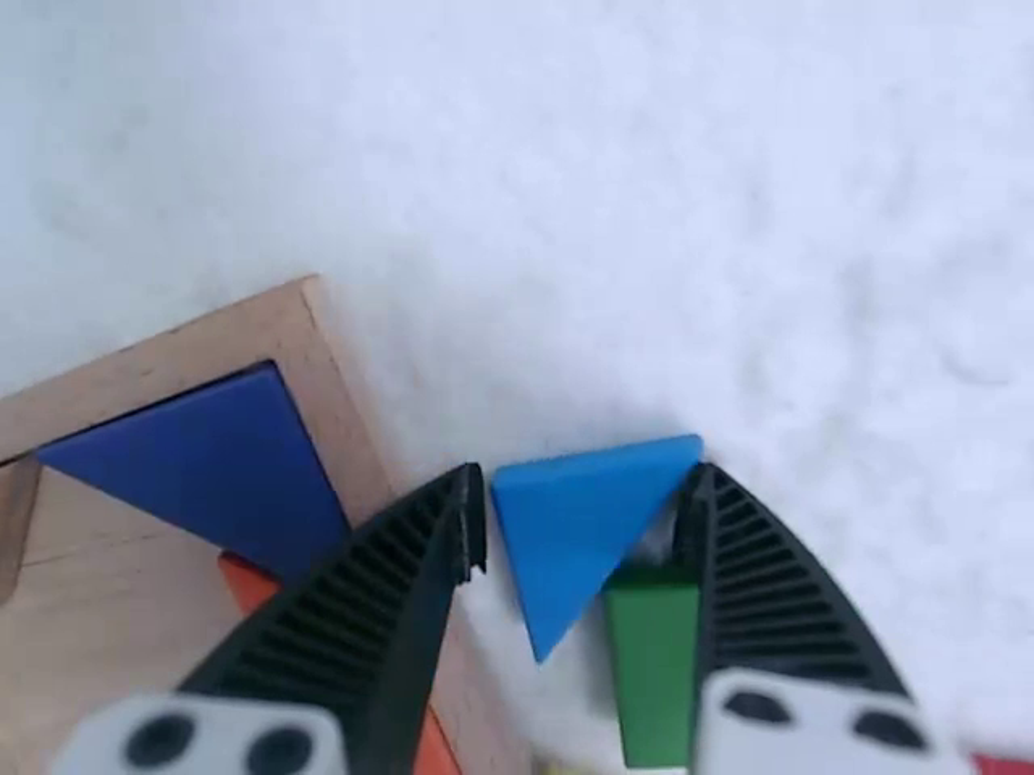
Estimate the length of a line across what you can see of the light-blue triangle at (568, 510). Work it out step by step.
Real size ≈ 2.4 cm
Endpoints: (510, 465), (626, 555)
Apparent size = √((626 - 510)² + (555 - 465)²) = 147 px
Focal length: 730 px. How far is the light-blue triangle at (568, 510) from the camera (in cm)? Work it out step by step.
Depth = focal length · real size / apparent size = 730 · 2.4 / 147 = 11.9 cm
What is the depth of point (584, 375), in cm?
11.6
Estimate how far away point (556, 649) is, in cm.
13.2
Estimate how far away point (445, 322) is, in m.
0.12
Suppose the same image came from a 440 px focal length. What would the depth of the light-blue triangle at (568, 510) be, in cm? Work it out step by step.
Depth = focal length · real size / apparent size = 440 · 2.4 / 147 = 7.2 cm
